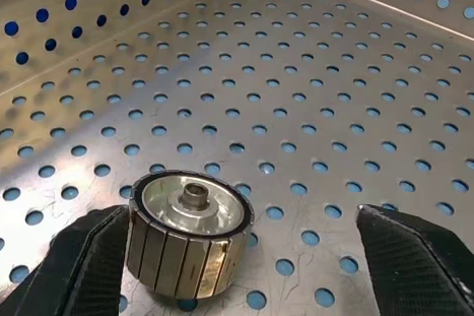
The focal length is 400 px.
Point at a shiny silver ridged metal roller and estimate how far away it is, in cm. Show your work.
Location: (191, 218)
Endpoints: (172, 295), (200, 174)
Apparent size = √((200 − 172)² + (295 − 174)²) = 124 px
Actual size ≈ 3.7 cm
Depth = focal length × actual size ÷ apparent size = 400 × 3.7 ÷ 124 = 11.9 cm
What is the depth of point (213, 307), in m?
0.13
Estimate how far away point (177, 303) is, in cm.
12.6
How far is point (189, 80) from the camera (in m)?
0.20
